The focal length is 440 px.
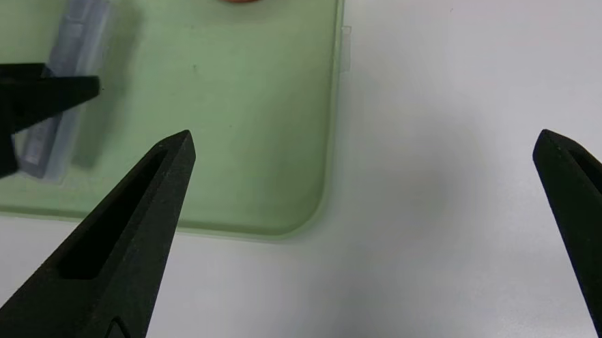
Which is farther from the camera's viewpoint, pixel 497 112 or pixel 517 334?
pixel 497 112

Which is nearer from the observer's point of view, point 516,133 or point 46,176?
point 516,133

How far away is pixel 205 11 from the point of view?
0.32 m

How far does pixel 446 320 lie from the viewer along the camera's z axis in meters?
0.24

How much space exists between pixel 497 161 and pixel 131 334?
216 millimetres

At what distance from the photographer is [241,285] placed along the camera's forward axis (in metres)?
0.28

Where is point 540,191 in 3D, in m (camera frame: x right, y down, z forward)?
(0.130, 0.012, 0.232)

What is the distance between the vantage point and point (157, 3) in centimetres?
34.0

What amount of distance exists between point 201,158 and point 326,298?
0.12 metres

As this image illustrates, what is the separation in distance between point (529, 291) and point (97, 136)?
0.31 m

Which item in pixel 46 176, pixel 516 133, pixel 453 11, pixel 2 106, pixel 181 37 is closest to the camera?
pixel 2 106

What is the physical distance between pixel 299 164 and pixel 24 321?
219 millimetres

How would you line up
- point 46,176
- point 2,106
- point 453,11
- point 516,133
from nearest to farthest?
1. point 2,106
2. point 516,133
3. point 453,11
4. point 46,176

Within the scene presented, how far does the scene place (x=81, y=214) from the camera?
331mm

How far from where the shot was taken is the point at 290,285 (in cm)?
27.1

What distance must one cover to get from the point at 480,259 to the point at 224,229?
0.16 m

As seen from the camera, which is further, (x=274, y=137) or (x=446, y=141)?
(x=274, y=137)

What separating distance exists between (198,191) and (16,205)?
0.16m

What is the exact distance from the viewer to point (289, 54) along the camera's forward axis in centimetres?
29.5

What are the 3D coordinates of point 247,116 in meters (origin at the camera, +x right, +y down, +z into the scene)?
(-0.035, -0.035, 0.299)

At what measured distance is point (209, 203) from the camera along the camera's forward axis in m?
0.30

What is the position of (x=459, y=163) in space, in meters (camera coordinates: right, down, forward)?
(0.091, -0.003, 0.250)

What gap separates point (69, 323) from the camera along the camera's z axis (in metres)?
0.07
